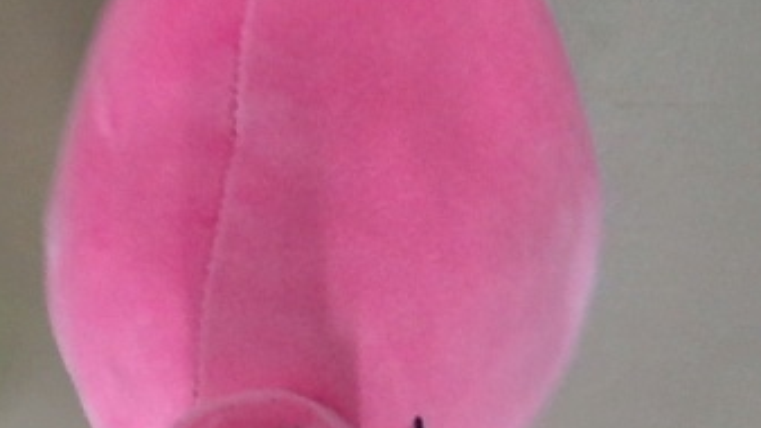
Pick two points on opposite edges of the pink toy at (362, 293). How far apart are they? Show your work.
Real size: about 12.2 cm
Edges: (76, 385), (597, 218)
Size in pixels = sqrt((597 - 76)^2 + (385 - 218)^2) = 547 px
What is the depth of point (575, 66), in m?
0.486
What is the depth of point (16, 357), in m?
0.789
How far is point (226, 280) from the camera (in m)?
0.162
